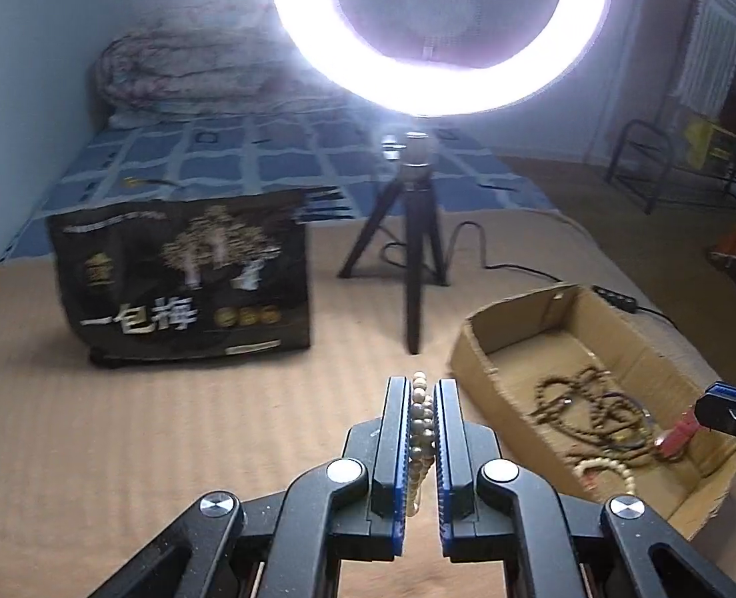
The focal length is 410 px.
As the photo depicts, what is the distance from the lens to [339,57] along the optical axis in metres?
0.27

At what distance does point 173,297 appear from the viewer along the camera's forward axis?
329mm

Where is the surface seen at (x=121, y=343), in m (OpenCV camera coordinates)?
(-0.229, 0.042, 0.329)

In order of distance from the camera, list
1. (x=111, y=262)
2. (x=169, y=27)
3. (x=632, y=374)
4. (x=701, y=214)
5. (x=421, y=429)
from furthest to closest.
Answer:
(x=701, y=214), (x=169, y=27), (x=632, y=374), (x=111, y=262), (x=421, y=429)

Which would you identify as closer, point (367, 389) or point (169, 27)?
point (367, 389)

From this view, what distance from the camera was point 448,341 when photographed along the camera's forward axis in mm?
416

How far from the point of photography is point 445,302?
46.1cm

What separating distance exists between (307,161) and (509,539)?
2.553 feet

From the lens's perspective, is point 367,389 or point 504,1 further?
point 367,389

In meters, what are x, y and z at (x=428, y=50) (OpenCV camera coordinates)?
(0.042, -0.193, 0.275)

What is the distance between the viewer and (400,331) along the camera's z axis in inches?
16.61

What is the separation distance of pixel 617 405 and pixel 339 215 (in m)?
0.45

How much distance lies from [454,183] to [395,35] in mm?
499

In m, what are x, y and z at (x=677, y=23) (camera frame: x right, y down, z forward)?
(1.685, -1.571, 1.417)

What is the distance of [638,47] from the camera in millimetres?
1519

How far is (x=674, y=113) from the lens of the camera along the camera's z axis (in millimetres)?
1508

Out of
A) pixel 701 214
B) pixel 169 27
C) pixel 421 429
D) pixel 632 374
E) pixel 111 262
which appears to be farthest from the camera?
pixel 701 214

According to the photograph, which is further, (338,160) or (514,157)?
(514,157)

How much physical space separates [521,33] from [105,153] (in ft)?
2.98

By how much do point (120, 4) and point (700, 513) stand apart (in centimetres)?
168.5

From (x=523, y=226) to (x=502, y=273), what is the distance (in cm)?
14.9

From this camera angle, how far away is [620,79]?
64.93 inches

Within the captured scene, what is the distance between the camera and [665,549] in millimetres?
48
